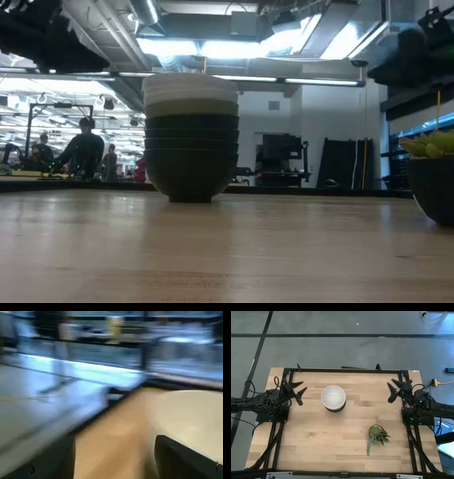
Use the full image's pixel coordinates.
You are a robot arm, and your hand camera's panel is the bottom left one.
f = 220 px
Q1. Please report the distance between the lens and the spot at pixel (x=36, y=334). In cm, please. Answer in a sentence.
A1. In camera coordinates, the spot at pixel (x=36, y=334) has a depth of 258.2 cm.

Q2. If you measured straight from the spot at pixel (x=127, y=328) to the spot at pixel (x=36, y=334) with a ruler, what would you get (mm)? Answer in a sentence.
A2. The 3D distance between the spot at pixel (x=127, y=328) and the spot at pixel (x=36, y=334) comes to 1142 mm.

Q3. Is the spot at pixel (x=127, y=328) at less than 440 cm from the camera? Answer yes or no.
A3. Yes.

